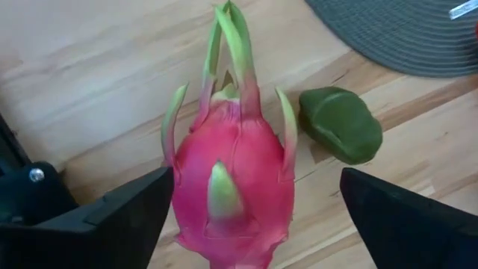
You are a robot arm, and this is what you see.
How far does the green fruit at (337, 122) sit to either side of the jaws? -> right by 2.6 inches
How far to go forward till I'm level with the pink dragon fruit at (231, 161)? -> 1.1 inches
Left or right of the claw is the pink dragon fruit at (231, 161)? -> left
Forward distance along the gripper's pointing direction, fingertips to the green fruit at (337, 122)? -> 3.3 inches
